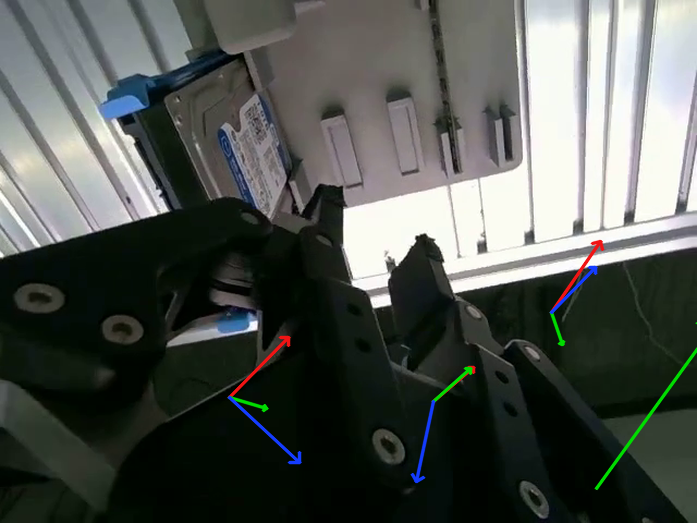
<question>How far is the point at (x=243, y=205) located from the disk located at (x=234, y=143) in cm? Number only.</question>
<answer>12.4</answer>
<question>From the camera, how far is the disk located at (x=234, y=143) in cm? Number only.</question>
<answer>21.9</answer>
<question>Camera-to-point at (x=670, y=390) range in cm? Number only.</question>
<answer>161.5</answer>
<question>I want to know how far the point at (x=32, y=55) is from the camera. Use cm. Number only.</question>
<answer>29.8</answer>
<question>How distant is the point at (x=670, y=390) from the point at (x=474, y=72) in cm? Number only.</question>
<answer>185.4</answer>
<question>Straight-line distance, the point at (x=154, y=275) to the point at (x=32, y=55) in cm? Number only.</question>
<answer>32.3</answer>
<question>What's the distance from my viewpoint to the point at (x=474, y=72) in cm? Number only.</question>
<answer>29.0</answer>
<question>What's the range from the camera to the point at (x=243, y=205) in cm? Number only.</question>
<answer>10.8</answer>
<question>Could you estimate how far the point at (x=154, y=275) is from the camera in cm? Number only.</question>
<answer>7.6</answer>
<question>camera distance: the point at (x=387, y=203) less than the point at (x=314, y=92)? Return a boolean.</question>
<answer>false</answer>
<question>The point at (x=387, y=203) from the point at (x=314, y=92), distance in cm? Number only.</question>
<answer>10.4</answer>
